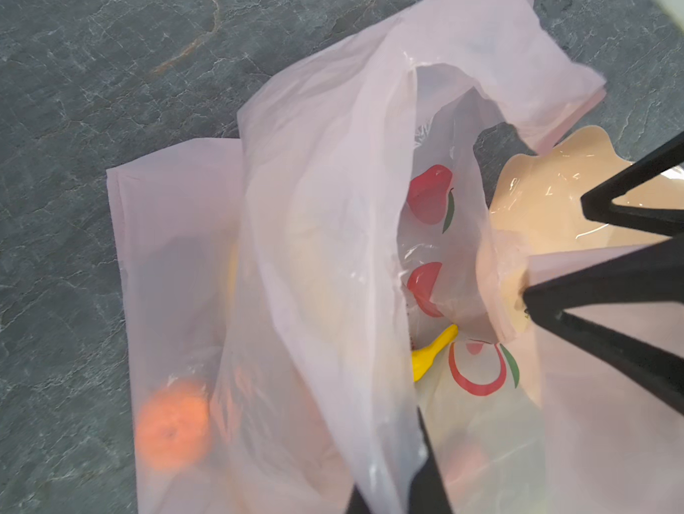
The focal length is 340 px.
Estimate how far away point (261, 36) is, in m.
0.354
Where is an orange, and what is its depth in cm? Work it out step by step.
Location: (171, 423)
Edges: (135, 427), (209, 424)
Apparent span = √((209 - 135)² + (427 - 424)²) = 74 px
Physical span ≈ 5.7 cm
Depth = focal length · physical span / apparent span = 340 · 5.7 / 74 = 26.2 cm
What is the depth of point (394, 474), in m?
0.068
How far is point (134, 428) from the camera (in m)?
0.266
